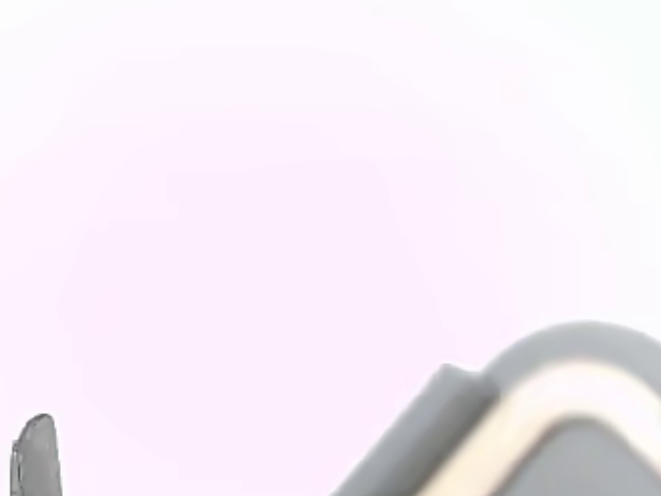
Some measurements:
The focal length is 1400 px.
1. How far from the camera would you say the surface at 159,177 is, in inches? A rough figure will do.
16 in from the camera.
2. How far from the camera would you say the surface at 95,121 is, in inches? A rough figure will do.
16 in from the camera.
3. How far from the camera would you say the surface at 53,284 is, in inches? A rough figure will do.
16 in from the camera.
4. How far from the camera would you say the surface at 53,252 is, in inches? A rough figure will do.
16 in from the camera.
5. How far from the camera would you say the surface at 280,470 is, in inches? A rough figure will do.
14 in from the camera.
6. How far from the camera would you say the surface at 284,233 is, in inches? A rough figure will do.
15 in from the camera.
